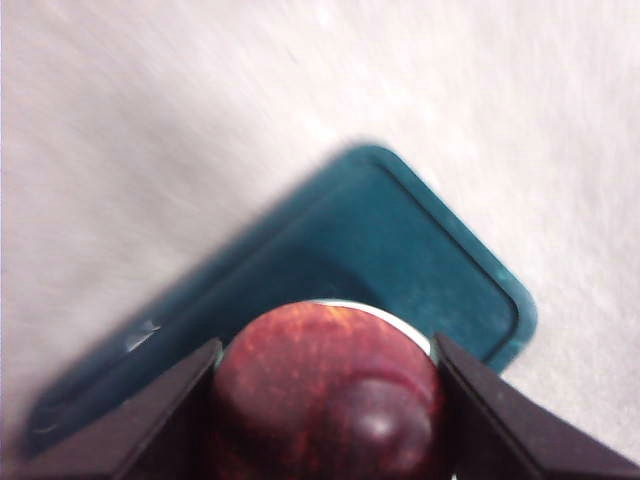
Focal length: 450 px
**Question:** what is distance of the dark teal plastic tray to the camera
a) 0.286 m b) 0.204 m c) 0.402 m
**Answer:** a

